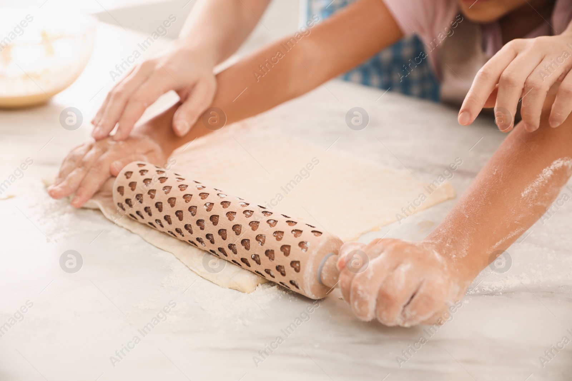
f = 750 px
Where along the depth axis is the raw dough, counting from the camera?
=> 0.748 metres, roughly.
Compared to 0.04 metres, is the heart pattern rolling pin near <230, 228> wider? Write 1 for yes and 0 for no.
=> 1
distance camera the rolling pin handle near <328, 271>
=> About 0.572 metres.
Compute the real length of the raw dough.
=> About 0.366 metres.
